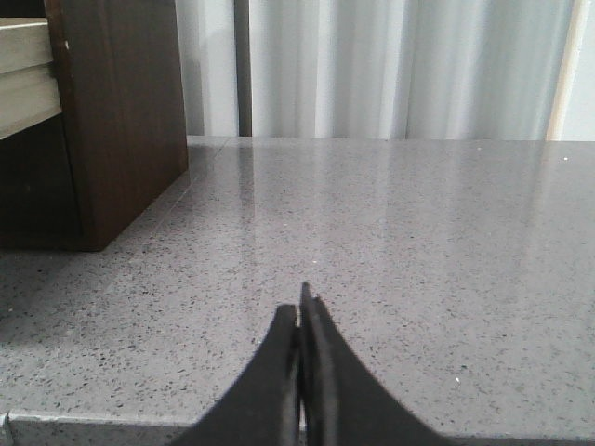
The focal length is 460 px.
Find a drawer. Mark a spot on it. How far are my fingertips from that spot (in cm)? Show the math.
Where the fingertips would meet: pixel (306, 337), depth ≈ 11.7 cm
Drawer: pixel (30, 98), depth ≈ 30.2 cm
Ahead = object depth − fingertip depth = 30.2 − 11.7 = 18.5 cm
Right of the fingertips ≈ -17.6 cm
Down from the fingertips ≈ -10.7 cm
Distance = √(ahead² + right² + down²) = √(18.5² + (-17.6)² + (-10.7)²) = 27.7 cm
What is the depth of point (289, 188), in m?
0.541
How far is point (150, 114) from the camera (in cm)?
47.0
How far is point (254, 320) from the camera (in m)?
0.296
